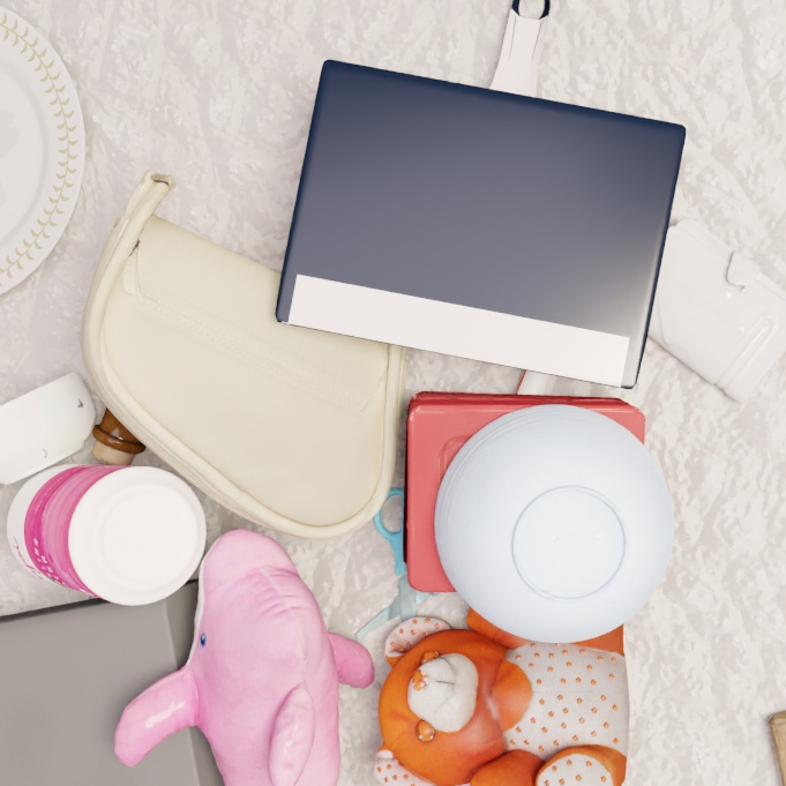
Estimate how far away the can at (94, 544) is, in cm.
72.7
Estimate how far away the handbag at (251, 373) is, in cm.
72.6
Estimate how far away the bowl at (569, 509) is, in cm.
62.9
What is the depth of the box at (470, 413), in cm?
70.6
